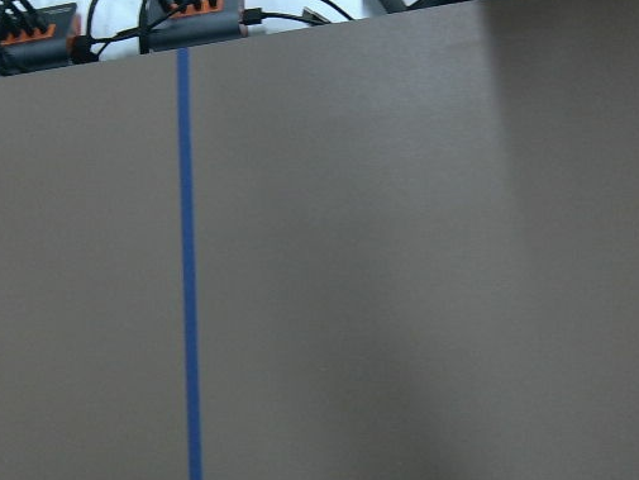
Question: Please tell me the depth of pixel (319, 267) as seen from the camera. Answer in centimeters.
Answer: 43.0 cm

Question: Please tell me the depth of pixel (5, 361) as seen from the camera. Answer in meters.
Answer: 0.462 m

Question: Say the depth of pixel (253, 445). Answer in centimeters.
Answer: 42.6 cm

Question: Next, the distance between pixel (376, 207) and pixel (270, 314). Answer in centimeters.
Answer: 11.1 cm

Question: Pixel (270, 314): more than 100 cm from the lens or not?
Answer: no

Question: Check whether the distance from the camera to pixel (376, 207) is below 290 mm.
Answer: no

